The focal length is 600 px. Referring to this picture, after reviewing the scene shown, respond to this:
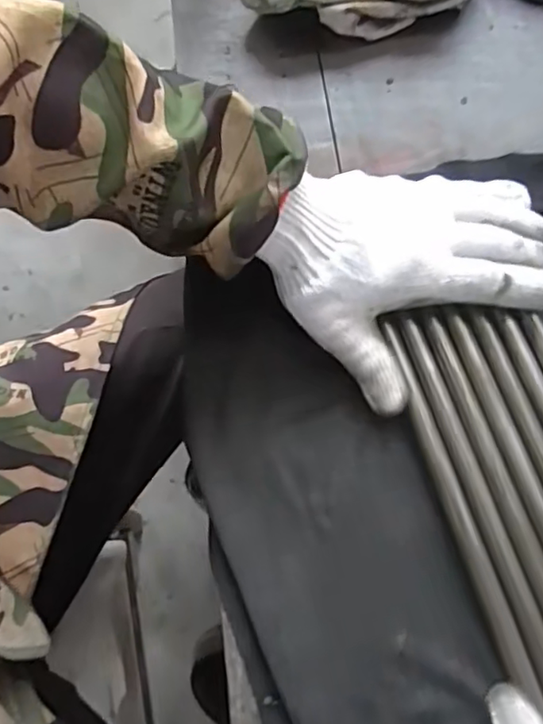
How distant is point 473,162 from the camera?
1.291 ft

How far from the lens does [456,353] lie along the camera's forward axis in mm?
351

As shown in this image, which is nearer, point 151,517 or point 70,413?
point 70,413

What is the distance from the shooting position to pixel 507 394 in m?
0.344

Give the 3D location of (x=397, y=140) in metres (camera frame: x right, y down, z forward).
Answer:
(0.088, -0.155, 0.399)

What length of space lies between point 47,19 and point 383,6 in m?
0.264

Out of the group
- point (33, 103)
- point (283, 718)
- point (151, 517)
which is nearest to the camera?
point (33, 103)

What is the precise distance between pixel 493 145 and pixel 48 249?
0.963 metres

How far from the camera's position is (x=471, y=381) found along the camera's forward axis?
34.7 cm

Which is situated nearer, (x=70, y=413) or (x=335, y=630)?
(x=335, y=630)

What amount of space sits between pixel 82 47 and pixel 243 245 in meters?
0.117

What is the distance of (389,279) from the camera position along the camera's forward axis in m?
0.326

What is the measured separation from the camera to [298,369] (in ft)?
1.175

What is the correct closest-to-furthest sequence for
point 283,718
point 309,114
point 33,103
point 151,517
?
point 33,103 < point 283,718 < point 309,114 < point 151,517

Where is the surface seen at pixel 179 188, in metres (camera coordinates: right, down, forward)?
(-0.044, -0.086, 0.288)

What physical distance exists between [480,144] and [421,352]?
16.3cm

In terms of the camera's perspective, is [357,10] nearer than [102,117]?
No

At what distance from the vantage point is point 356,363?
1.118 ft

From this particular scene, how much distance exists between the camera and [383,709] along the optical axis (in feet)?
1.034

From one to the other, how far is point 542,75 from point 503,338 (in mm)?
212

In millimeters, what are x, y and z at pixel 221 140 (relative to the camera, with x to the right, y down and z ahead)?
(-25, -114, 298)

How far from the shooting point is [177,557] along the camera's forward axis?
98.9 cm

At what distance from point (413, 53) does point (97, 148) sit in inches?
10.54
